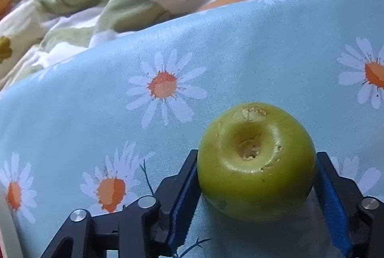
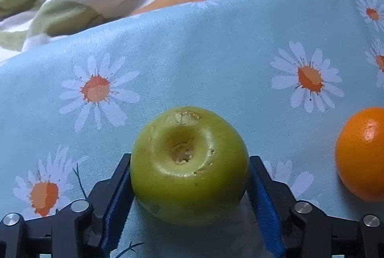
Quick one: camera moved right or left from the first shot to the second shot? right
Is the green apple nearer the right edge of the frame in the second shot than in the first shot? no
